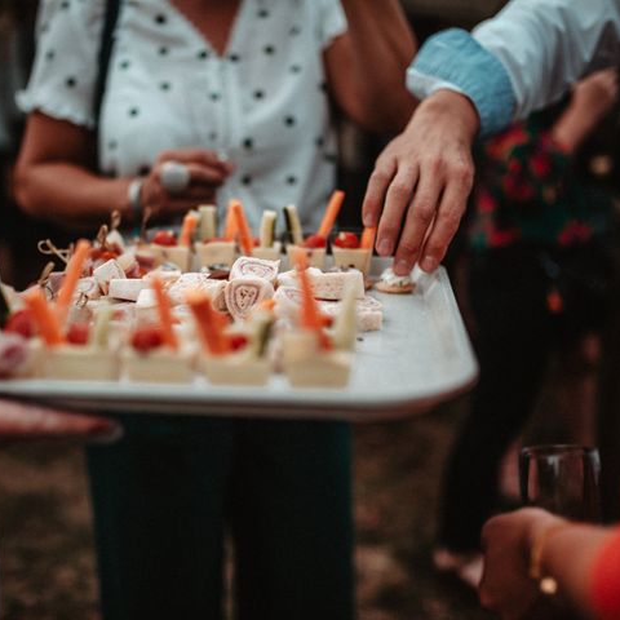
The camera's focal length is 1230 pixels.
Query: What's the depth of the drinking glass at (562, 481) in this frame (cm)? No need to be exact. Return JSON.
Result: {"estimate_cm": 106}
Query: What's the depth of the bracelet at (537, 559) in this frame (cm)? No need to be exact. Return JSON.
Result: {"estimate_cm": 91}
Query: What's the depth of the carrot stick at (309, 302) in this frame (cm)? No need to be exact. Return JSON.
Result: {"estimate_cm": 99}
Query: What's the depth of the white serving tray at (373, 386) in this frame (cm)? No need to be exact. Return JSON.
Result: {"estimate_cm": 94}
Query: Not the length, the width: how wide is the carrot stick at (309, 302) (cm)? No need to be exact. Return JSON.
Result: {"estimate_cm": 1}
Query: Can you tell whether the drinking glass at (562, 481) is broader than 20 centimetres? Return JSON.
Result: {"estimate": false}
